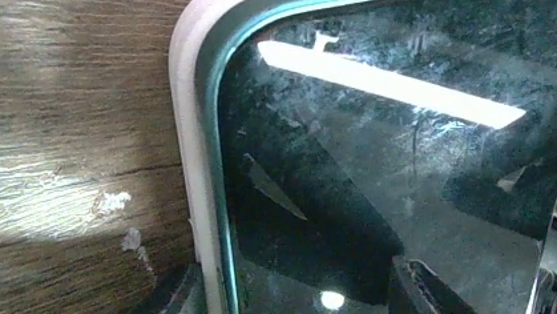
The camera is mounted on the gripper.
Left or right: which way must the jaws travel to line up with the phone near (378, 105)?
right

